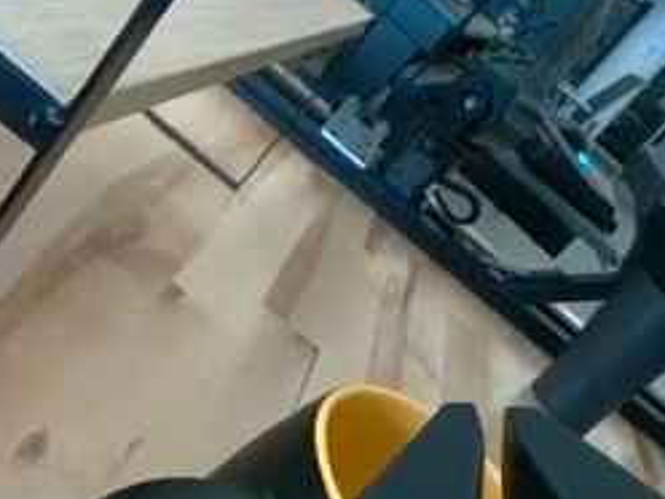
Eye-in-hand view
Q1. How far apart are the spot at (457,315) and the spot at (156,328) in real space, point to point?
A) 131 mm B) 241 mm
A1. B) 241 mm

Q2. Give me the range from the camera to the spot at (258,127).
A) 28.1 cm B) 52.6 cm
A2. B) 52.6 cm

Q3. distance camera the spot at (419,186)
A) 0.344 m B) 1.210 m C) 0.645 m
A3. C) 0.645 m

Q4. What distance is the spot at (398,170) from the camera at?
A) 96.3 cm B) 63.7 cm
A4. B) 63.7 cm

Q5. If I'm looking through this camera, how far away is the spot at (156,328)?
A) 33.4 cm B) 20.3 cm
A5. A) 33.4 cm

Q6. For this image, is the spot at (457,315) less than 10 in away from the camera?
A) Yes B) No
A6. B) No

